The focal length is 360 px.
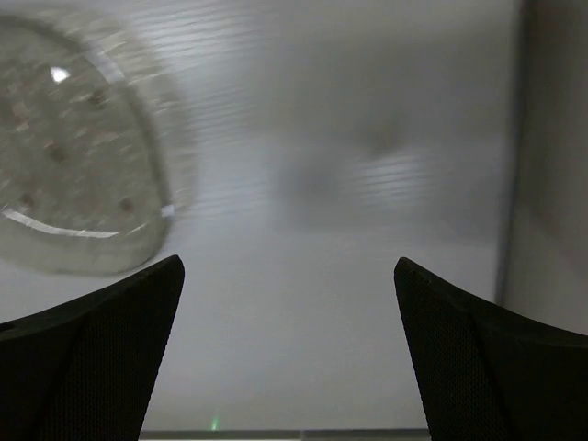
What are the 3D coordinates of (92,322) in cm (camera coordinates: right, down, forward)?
(-5.0, 2.5, 8.5)

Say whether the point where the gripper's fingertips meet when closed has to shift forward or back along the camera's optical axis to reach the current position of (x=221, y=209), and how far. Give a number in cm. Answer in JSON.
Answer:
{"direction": "forward", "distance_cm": 7.1}

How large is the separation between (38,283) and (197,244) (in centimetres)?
13.8

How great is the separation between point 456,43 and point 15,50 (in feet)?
0.710

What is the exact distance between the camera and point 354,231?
0.221m

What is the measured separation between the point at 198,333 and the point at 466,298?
0.234m

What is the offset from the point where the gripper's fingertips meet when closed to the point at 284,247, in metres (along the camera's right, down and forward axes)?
(-0.006, 0.000, 0.083)

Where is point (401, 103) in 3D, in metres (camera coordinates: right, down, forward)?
(0.050, -0.057, 0.179)

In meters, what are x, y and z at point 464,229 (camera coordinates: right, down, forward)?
(0.096, 0.007, 0.214)

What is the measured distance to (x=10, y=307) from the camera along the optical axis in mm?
286

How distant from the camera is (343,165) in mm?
199

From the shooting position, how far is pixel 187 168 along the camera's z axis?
208 millimetres

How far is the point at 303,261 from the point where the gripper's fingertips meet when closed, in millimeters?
88

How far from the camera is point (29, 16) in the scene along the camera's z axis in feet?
0.564

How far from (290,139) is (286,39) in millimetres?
49

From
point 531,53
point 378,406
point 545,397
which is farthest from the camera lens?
point 378,406

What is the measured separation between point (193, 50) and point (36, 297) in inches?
9.19

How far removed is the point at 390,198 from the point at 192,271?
14.2 cm

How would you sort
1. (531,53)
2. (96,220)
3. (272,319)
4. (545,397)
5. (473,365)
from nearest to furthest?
(545,397), (473,365), (531,53), (96,220), (272,319)

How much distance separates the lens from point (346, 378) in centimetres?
29.5

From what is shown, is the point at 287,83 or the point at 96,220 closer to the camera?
the point at 287,83

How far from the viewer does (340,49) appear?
0.553 feet

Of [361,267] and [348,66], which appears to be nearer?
[348,66]

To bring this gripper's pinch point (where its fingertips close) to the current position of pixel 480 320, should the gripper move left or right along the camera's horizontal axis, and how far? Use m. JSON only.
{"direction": "right", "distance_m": 0.047}

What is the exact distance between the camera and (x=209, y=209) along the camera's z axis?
22.1cm

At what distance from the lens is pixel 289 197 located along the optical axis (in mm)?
212
